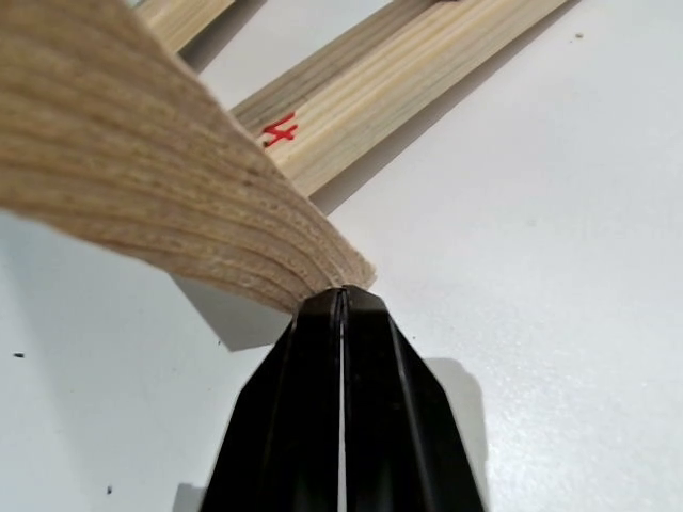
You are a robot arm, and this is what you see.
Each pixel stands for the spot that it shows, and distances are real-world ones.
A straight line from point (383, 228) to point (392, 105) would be 4 centimeters long.
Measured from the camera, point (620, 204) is 10 centimeters away.
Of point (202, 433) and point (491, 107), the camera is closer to point (202, 433).
